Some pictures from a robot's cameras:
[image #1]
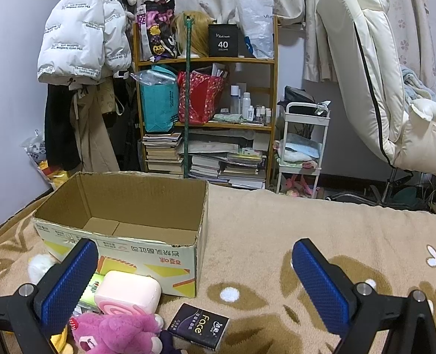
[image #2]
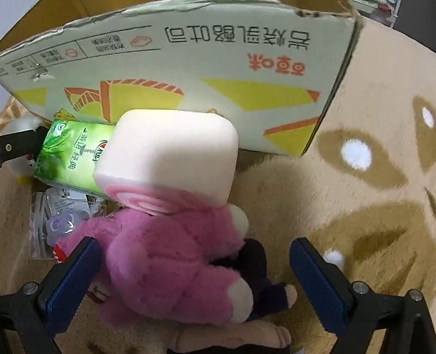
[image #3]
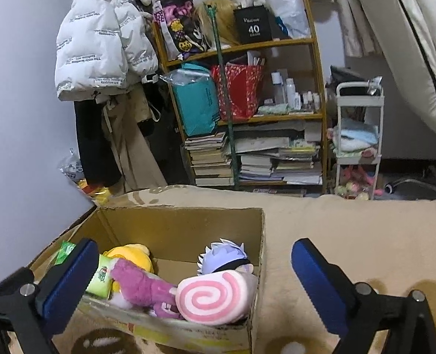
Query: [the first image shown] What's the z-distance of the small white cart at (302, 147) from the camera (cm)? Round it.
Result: 103
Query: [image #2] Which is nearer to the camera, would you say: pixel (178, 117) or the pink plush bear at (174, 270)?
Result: pink plush bear at (174, 270)
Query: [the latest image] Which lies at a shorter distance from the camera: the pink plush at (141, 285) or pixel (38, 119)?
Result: pink plush at (141, 285)
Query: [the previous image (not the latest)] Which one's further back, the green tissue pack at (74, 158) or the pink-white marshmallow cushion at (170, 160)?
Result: green tissue pack
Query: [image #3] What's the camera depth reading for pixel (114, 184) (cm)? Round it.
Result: 111
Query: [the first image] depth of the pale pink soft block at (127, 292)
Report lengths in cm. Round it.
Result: 24
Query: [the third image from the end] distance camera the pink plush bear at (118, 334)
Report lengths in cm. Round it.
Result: 18
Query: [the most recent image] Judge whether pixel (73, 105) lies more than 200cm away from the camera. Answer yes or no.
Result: No.
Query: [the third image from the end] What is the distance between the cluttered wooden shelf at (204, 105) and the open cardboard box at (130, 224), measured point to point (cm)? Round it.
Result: 80
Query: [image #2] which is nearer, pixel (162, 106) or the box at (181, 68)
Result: box at (181, 68)
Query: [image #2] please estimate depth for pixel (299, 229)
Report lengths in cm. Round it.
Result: 14
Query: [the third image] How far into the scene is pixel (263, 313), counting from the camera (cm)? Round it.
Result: 25
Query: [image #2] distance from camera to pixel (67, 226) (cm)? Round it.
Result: 15
